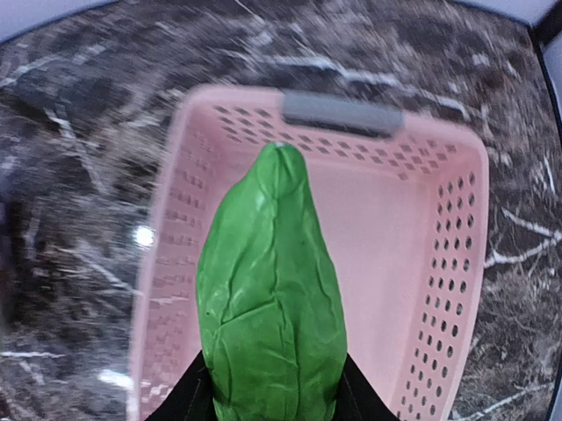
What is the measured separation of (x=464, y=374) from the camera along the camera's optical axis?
219 mm

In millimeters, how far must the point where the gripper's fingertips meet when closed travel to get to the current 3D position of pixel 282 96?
154

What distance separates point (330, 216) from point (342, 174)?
3.8 centimetres

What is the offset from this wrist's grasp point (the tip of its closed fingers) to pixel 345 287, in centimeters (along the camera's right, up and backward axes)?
(6.0, -1.1, -14.5)

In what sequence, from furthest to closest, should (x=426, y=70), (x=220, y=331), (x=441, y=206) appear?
1. (x=426, y=70)
2. (x=441, y=206)
3. (x=220, y=331)

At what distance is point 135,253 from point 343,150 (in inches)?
8.09

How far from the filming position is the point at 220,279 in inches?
2.69

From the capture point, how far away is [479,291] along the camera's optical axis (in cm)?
15.4

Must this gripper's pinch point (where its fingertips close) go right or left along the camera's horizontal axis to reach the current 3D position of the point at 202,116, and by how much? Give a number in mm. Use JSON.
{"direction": "left", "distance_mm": 50}

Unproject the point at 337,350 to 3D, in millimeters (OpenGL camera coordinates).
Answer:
(16, -35, -70)

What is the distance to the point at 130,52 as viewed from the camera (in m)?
0.296

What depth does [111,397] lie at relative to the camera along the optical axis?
240 millimetres

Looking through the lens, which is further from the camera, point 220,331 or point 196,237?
point 196,237

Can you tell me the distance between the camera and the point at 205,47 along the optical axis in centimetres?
28.7

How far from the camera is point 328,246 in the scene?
245mm

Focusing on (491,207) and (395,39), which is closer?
(491,207)

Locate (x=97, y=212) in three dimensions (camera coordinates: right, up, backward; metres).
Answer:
(-0.176, -0.002, -0.269)

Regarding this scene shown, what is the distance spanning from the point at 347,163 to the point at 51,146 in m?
0.332

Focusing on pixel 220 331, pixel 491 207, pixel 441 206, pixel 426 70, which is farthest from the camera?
pixel 426 70

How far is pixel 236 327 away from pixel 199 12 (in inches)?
14.09

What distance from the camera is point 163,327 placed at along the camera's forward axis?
202 millimetres

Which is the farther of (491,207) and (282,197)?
(491,207)

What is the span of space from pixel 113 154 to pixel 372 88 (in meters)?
0.268

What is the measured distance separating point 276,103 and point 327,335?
0.152m

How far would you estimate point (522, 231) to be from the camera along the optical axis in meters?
0.233

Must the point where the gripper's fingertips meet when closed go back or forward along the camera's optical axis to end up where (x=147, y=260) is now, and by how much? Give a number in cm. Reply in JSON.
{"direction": "forward", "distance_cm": 8.4}

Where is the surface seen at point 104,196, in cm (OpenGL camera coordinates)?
(-17.0, 1.4, -27.1)
